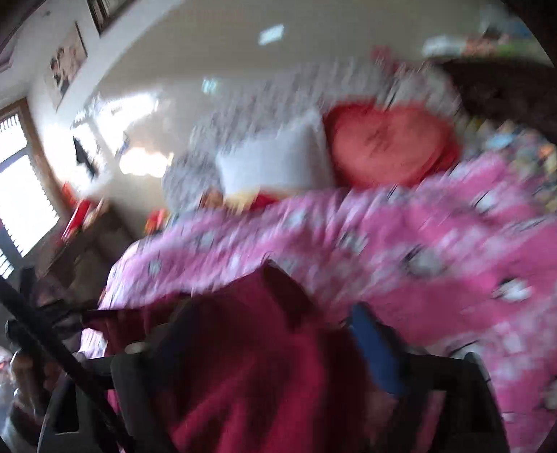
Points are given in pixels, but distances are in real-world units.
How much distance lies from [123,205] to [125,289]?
5.145 ft

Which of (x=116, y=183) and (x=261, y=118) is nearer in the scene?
(x=261, y=118)

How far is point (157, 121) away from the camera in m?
1.100

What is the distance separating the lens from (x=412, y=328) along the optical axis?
0.156 metres

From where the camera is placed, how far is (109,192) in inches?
58.32

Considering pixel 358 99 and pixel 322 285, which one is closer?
pixel 322 285

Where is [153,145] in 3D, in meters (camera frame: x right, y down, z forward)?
(-0.796, -0.537, 1.205)

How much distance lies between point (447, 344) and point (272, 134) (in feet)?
2.397

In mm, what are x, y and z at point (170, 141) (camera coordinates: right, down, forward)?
(-651, -528, 1177)

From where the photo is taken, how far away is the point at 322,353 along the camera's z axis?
0.138m

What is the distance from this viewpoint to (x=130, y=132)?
1165 mm

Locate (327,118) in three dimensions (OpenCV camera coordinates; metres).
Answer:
(0.164, -0.360, 0.667)

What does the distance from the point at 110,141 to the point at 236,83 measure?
44.45 inches

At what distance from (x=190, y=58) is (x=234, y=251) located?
3.619 ft

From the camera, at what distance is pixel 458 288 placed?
6.71 inches

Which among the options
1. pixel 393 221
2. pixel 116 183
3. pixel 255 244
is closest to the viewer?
pixel 393 221

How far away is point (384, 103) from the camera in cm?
61.7

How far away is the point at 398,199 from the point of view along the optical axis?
308mm

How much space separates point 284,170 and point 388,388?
0.632m

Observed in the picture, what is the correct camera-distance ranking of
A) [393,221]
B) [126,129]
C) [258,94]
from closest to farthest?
[393,221] < [258,94] < [126,129]

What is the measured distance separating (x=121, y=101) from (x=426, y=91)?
65.45 inches

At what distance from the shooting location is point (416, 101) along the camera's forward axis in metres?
0.553

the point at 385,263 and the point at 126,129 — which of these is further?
the point at 126,129
